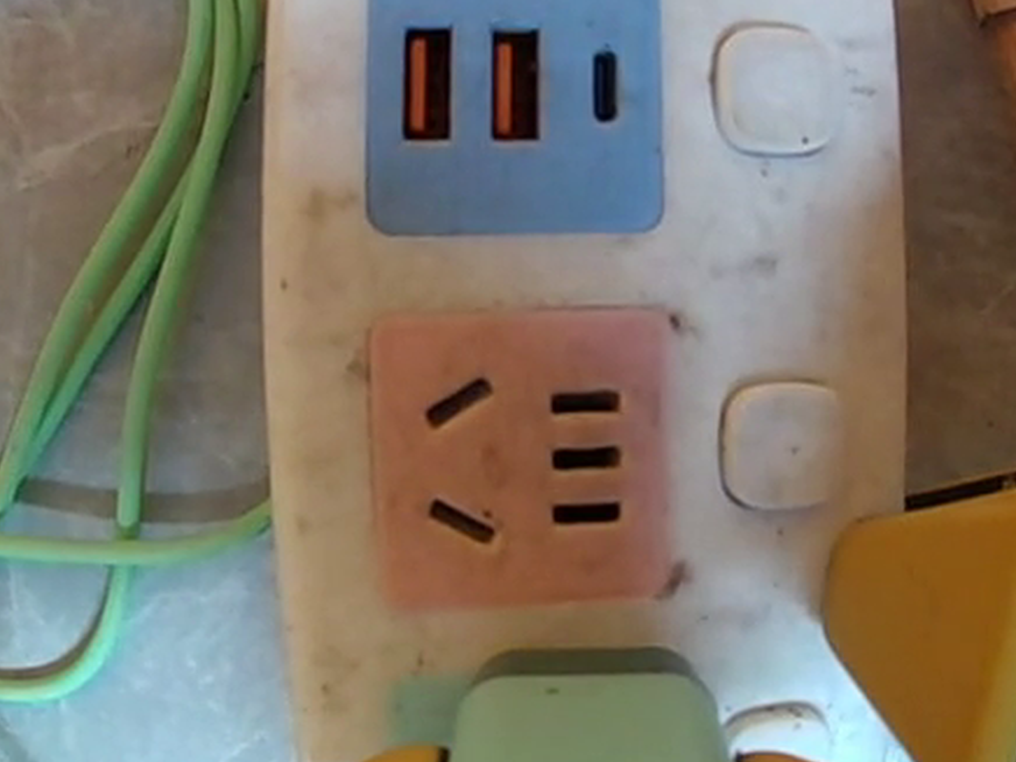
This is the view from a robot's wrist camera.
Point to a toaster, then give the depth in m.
No toaster in view, so I can't say.
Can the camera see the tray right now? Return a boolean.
False
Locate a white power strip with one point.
(781, 266)
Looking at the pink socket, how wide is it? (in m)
Approx. 0.033m
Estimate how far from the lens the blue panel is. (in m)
Approx. 0.108m
